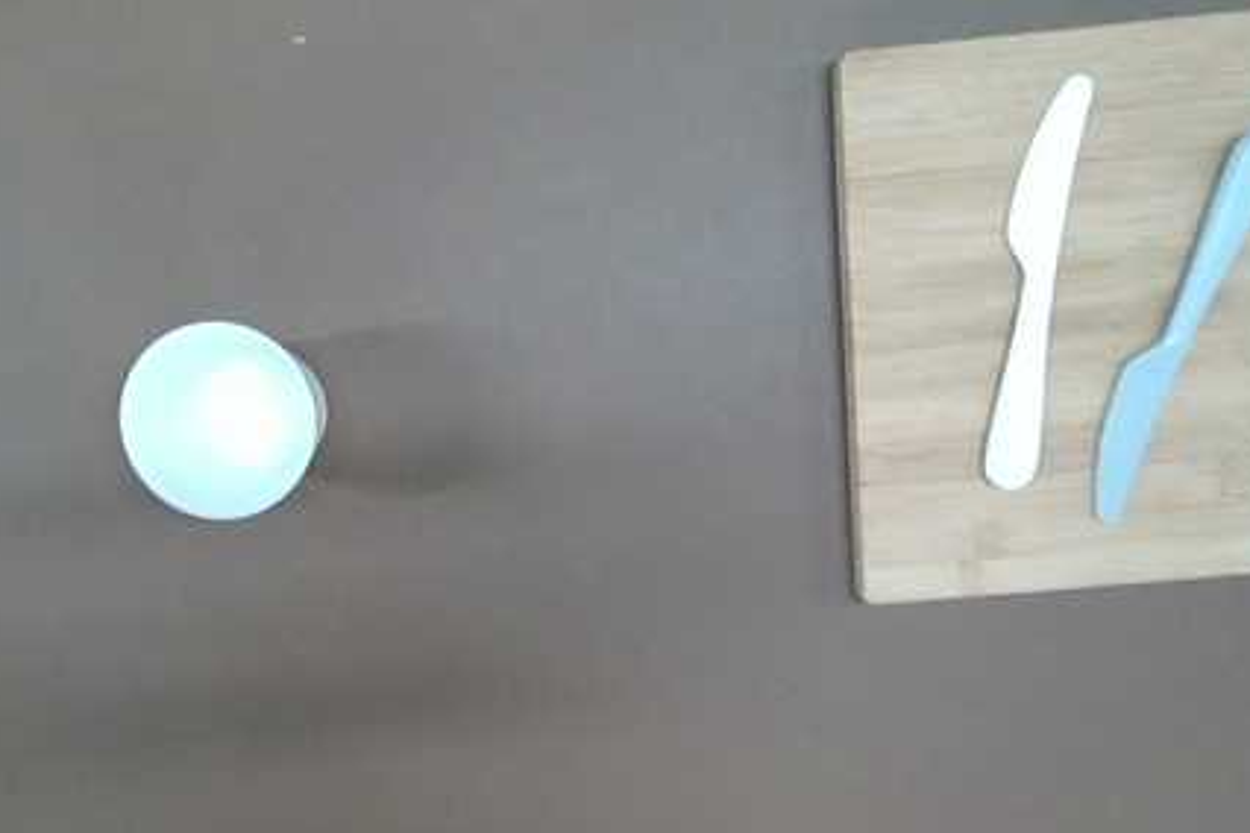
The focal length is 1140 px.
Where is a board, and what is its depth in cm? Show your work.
Pixel: (1154, 297)
Opposite edges: (1144, 22), (1190, 578)
Size in pixels = √((1190 − 1144)² + (578 − 22)²) = 558 px
True size ≈ 24.3 cm
Distance from the camera = focal length × true size / size in pixels = 1140 × 24.3 / 558 = 49.6 cm
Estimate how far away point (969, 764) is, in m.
0.542
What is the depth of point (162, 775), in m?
0.557
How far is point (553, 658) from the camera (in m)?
0.539
